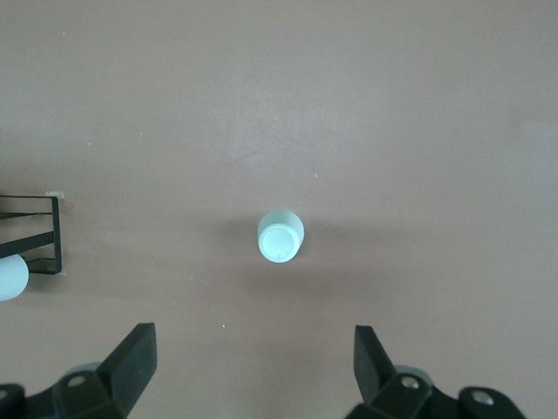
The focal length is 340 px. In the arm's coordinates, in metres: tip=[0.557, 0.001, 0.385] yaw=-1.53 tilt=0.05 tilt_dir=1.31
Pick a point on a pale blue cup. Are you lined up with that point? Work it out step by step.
Pale blue cup: at (280, 227)
Spot straight below the gripper: (280, 231)
Error right in the picture ≈ -0.001 m
Error up in the picture ≈ 0.006 m
Picture right, in the arm's axes = (cos(yaw), sin(yaw)) = (cos(-1.53), sin(-1.53)) = (0.041, -0.999)
Picture up, in the arm's axes = (-sin(yaw), cos(yaw)) = (0.999, 0.041)
Move = error right * picture right + error up * picture up = -0.001 * (0.041, -0.999) + 0.006 * (0.999, 0.041) = (0.006, 0.001) m
Target = tip + move = (0.557, 0.001) + (0.006, 0.001) = (0.563, 0.002) m
Distance to move = sqrt(0.006^2 + 0.001^2) = 0.006 m
Lined up (within 0.02 m)? 0.006 < 0.02, so yes
